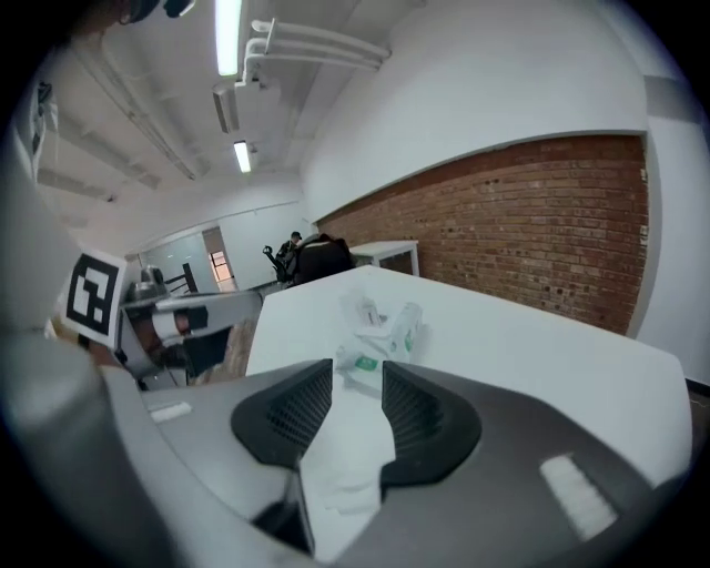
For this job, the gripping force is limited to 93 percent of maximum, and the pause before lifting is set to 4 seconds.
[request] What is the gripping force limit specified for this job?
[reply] 93 percent of maximum
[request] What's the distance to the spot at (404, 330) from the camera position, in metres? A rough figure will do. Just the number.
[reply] 0.2
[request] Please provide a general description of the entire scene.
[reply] A gripper with two dark, ridged fingers is positioned over a white table on which a crumpled-looking white item with green markings rests. A black and white square marker is visible on the left, and a brick wall section is set within white walls on the right. In the background, there are people in dark clothing and another white table, beneath bright ceiling lights.
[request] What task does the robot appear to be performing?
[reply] The gripper appears to be reaching for the white and green plastic item on the table.
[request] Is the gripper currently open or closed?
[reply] Partly open
